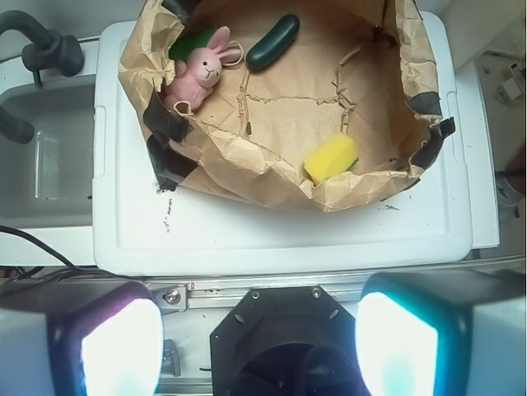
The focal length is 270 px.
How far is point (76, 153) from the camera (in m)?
0.296
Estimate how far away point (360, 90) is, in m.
0.294
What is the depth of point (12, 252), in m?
0.289
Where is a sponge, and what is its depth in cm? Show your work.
Pixel: (331, 157)
Opposite edges: (308, 174), (355, 143)
Size in the image = sqrt((355 - 308)^2 + (174 - 143)^2) = 56 px
Real size: about 5.4 cm
Distance = focal length * real size / size in the image = 270 * 5.4 / 56 = 26.0 cm
